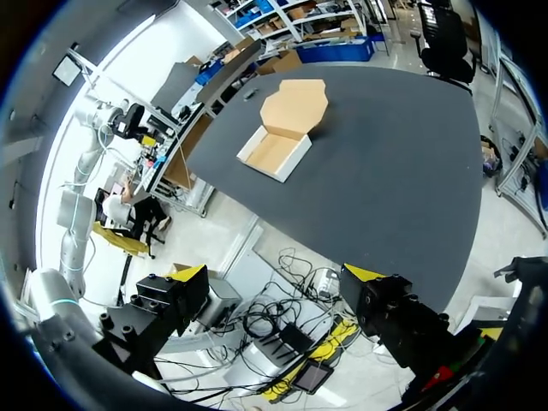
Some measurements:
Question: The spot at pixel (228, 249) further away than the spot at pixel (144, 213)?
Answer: no

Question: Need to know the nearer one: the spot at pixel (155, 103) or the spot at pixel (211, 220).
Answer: the spot at pixel (211, 220)

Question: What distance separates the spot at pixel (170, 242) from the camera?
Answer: ~2.09 m

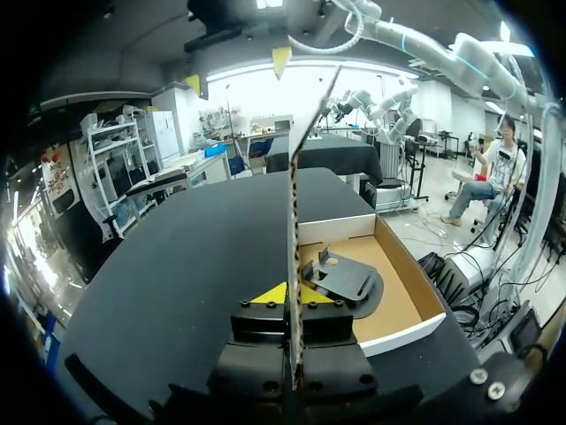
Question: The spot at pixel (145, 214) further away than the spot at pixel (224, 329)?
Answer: yes

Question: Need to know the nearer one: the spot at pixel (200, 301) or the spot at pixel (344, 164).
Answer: the spot at pixel (200, 301)

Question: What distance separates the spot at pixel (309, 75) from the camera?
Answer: ~3.50 m

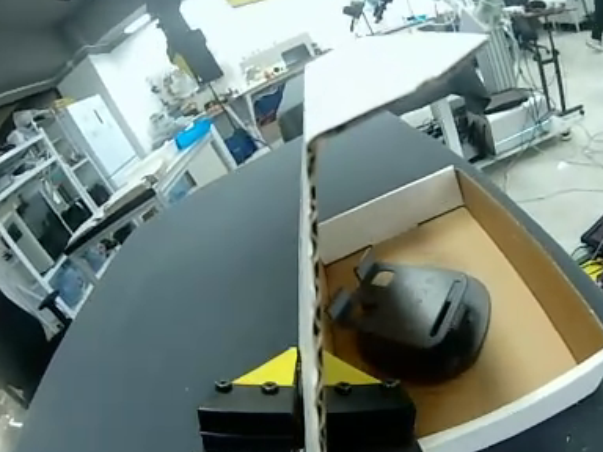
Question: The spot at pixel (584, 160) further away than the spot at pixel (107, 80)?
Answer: no

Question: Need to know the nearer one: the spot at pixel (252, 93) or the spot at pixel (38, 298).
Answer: the spot at pixel (38, 298)

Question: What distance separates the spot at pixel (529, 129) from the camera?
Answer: ~1.37 m

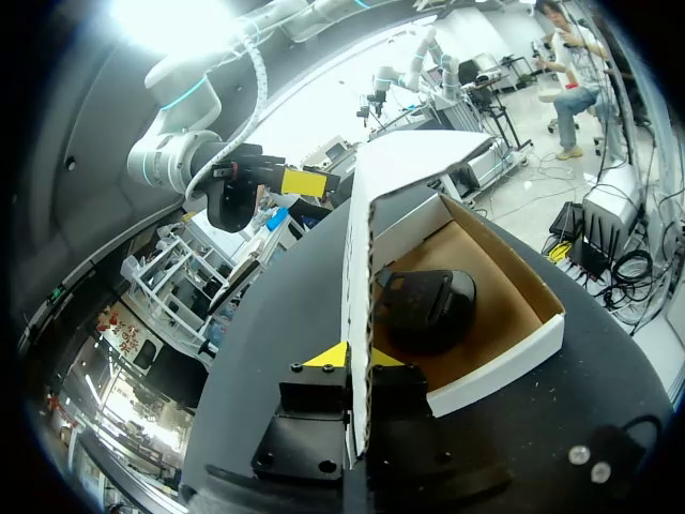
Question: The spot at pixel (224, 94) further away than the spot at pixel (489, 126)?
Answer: yes

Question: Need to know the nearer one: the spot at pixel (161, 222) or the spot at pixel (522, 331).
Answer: the spot at pixel (522, 331)

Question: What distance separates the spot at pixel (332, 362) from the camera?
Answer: ~0.09 m

